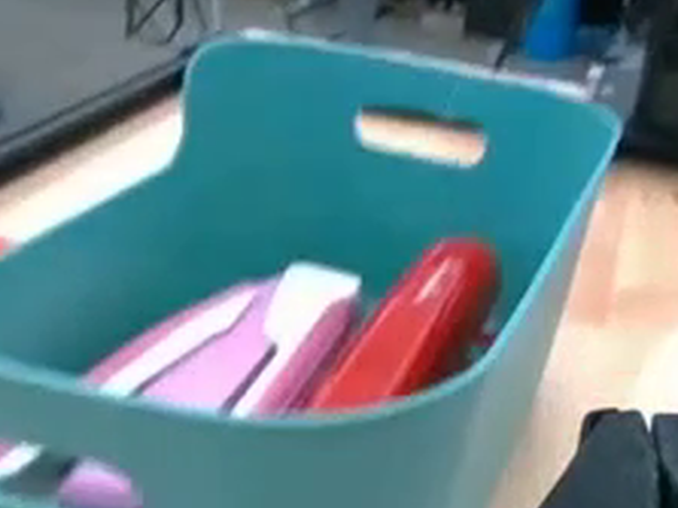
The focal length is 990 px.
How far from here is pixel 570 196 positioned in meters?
0.41

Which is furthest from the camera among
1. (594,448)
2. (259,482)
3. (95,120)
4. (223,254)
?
(95,120)

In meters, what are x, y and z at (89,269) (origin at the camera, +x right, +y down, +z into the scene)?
(-0.084, 0.006, 0.373)

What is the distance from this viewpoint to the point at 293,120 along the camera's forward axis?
453 mm

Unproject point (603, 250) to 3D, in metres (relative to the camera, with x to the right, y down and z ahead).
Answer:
(0.153, -0.002, 0.558)

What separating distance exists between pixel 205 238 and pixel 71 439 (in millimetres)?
226

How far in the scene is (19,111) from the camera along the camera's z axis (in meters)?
3.26

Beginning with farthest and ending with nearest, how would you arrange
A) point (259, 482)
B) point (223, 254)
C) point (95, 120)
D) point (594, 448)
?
point (95, 120) → point (223, 254) → point (259, 482) → point (594, 448)

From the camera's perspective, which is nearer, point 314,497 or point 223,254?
point 314,497

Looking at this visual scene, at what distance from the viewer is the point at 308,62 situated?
450 millimetres

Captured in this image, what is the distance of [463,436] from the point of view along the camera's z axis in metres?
0.22

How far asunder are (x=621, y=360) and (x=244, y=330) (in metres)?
0.18

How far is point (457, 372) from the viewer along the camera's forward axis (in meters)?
0.36

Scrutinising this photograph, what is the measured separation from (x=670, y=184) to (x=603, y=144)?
11.62 inches

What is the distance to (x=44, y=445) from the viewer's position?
0.21 metres

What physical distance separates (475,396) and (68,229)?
0.646ft

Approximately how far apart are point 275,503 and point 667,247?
424 millimetres

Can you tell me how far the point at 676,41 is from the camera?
675mm

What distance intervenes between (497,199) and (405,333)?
0.11 metres

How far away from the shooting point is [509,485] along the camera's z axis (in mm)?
362

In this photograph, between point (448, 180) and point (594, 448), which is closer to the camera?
point (594, 448)

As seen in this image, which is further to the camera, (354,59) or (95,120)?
(95,120)

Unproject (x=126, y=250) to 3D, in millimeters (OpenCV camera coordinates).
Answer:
(-75, -1, 389)
